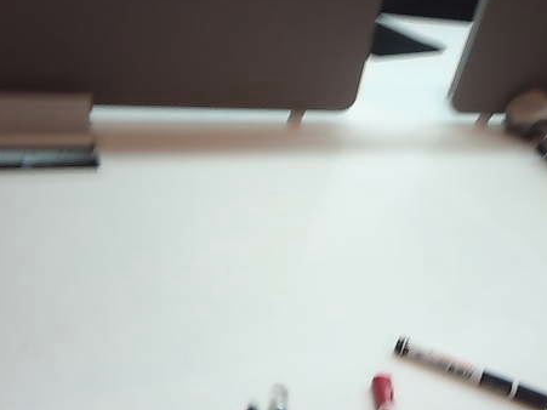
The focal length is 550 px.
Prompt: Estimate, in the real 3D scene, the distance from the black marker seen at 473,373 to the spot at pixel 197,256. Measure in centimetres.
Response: 29.8

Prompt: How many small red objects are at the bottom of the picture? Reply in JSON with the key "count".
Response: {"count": 1}

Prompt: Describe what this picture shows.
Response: A blurry view of a white tabletop with dark panels along the far edge, a brown object with something dark beside it on the left, and a black-and-white pen-like object and a small red item at the lower right.

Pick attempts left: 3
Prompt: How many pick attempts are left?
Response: 3 attempts

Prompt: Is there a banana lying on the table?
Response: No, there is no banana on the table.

